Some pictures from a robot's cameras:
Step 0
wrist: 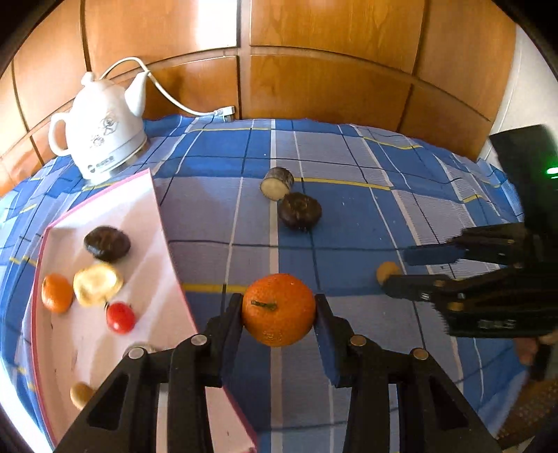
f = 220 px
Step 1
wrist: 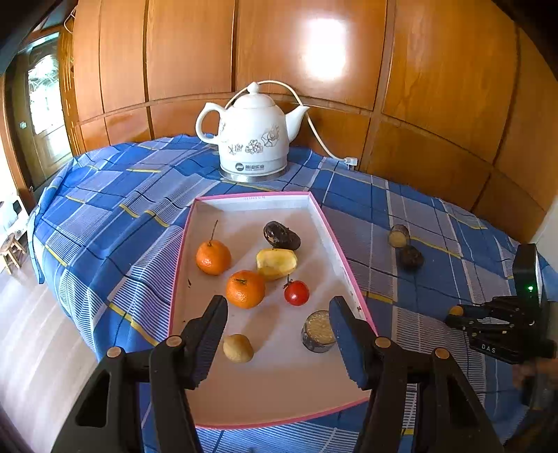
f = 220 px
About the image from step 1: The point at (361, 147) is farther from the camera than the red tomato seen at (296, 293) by 27.4 cm.
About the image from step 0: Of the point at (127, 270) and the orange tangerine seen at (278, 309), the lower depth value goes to the orange tangerine seen at (278, 309).
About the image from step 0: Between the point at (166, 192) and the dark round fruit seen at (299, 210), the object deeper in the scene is the point at (166, 192).
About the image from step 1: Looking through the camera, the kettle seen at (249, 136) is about 35.4 cm away.
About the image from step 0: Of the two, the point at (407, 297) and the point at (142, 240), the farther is the point at (142, 240).
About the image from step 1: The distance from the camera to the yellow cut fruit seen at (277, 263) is 23.1 cm.
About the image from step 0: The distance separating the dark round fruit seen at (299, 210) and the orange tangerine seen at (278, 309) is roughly 12.6 cm.
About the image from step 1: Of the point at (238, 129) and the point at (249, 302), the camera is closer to the point at (249, 302).
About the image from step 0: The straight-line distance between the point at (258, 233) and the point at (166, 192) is 13.6 cm.
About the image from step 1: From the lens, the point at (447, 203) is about 44.7 cm away.
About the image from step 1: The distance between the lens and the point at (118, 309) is 19.9 cm.
